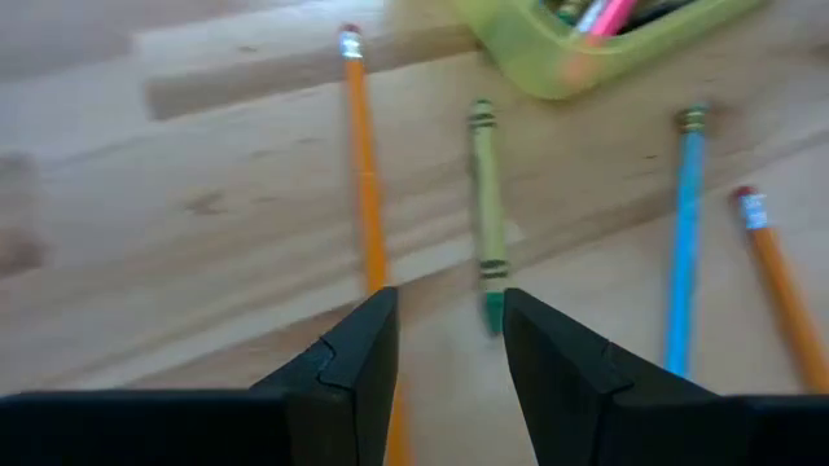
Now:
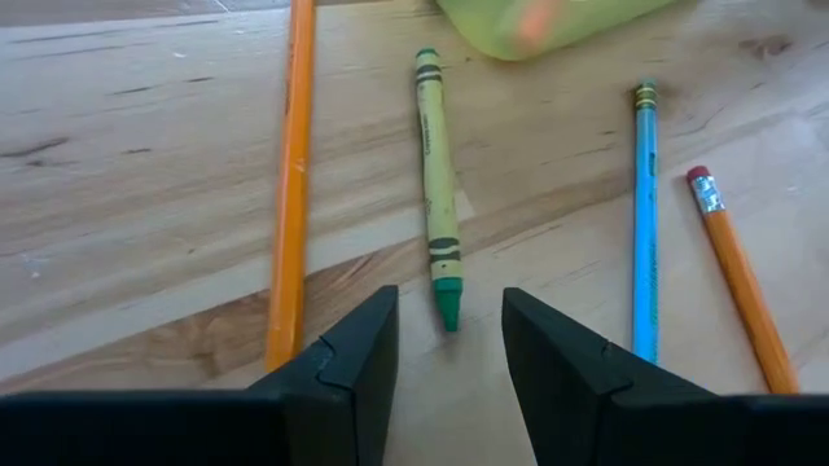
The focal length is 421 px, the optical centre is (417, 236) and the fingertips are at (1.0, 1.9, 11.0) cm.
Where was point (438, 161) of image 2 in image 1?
[489, 195]
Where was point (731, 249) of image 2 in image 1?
[775, 262]
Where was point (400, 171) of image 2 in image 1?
[459, 204]
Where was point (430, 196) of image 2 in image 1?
[482, 224]
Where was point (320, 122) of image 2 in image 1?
[391, 169]
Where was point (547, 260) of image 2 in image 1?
[587, 276]
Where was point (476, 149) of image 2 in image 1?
[525, 181]
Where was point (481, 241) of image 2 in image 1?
[527, 261]
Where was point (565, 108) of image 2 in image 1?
[612, 136]
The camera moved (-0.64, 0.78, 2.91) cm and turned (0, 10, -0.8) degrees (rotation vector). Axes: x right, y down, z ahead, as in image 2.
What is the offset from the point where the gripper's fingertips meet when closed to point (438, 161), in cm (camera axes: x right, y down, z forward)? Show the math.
In image 1: (489, 195)
Lens distortion: small
With the camera's turn undone = (489, 195) rotated by (0, -10, 0.8) degrees = (415, 196)
Parallax in y = 196 - 161 = 35 px
Pixels from centre = 196 - 236 = -40 px
Depth = (focal length * move down - pixels from centre * move ahead) / parallax = (421 * 0.78 - (-40) * 2.91) / 35 = (328.38 - (-116.4)) / 35 = 444.78 / 35 = 12.7 cm
Right of the camera = (x - centre x) * depth / focal length = (438 - 417) * 12.7 / 421 = 0.6 cm
Down from the camera = (y - centre y) * depth / focal length = (161 - 236) * 12.7 / 421 = -2.3 cm
From the fingertips = (right, down, depth) - fingertips = (0.6, -2.3, 12.7) - (1.0, 1.9, 11.0) = (-0.4, -4.2, 1.7) cm
Would the fingertips close on that exact spot? no
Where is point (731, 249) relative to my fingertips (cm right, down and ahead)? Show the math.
In image 1: (775, 262)
Lens distortion: small
With the camera's turn undone = (775, 262) rotated by (0, -10, 0.8) degrees = (663, 263)
Parallax in x = 663 - 731 = -68 px
Pixels from centre = 663 - 417 = 246 px
Depth = (focal length * move right - pixels from centre * move ahead) / parallax = (421 * (-0.64) - 246 * 2.91) / (-68) = (-269.44 - 715.86) / (-68) = -985.3 / (-68) = 14.5 cm
Right of the camera ~ 11.0 cm
Down from the camera ~ 0.5 cm
From the fingertips = (right, down, depth) - fingertips = (11.0, 0.5, 14.5) - (1.0, 1.9, 11.0) = (10.0, -1.4, 3.5) cm
Would the fingertips close on that exact spot? no
